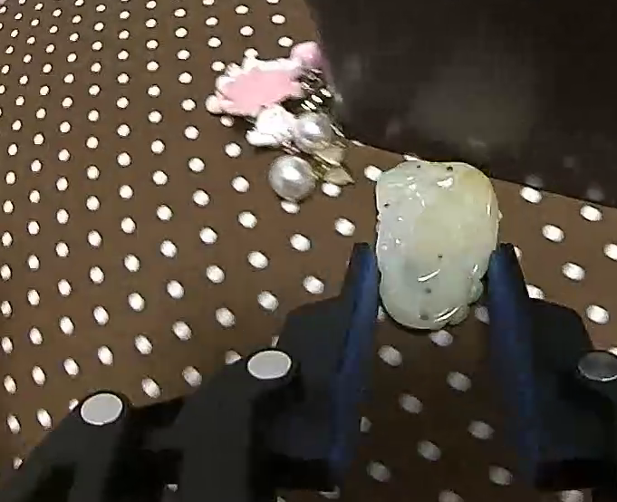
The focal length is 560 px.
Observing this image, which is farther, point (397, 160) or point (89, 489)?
point (397, 160)

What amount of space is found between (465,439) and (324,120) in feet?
0.29

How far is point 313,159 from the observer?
151 millimetres

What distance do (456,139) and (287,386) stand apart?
0.08m

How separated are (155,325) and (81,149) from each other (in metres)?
0.07

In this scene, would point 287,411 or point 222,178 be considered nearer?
point 287,411

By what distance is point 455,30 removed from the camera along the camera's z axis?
0.324 ft

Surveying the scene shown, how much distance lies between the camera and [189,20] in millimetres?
190

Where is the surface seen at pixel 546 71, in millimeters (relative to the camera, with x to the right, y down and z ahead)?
(46, -34, 97)

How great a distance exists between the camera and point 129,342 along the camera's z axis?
0.465 feet

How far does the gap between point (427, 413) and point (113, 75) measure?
0.494ft

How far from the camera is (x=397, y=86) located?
123 mm

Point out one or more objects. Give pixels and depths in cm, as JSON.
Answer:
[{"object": "brown polka-dot tablecloth", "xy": [70, 302], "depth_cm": 15.1}, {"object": "pink-and-white ornament", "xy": [258, 86], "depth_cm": 15.3}, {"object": "pale green-white jade pendant", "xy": [435, 249], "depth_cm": 12.1}]

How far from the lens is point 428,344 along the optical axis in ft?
0.41

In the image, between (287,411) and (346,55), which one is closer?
(287,411)

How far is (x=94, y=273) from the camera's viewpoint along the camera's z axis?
15.4 centimetres

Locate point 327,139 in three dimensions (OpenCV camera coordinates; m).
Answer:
(0.005, -0.030, 0.148)

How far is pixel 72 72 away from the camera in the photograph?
0.629 ft
